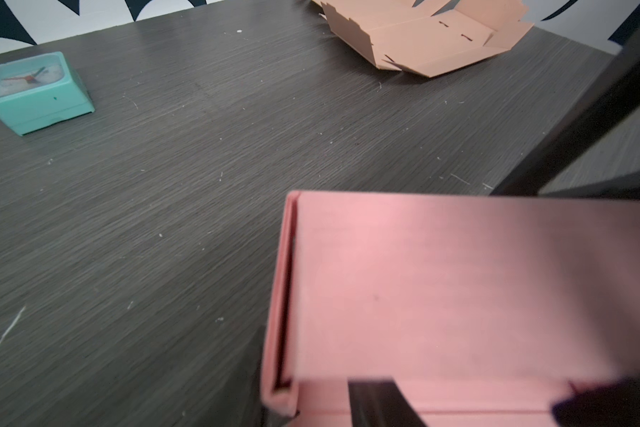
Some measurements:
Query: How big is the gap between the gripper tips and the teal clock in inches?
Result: 11.0 inches
